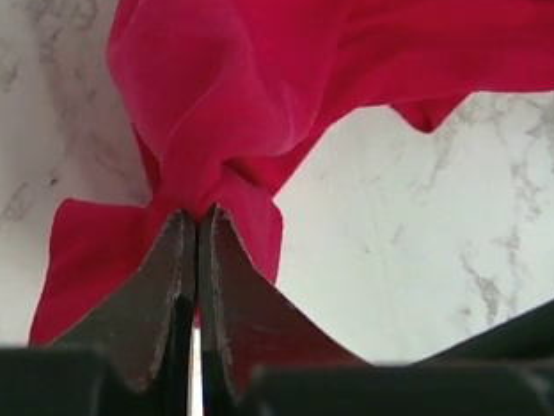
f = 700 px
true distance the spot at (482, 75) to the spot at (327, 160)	10.8 cm
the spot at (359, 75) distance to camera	38.5 cm
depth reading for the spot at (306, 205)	39.6 cm
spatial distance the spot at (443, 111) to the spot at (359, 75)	6.4 cm
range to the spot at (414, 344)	43.7 cm
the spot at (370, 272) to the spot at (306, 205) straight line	5.9 cm
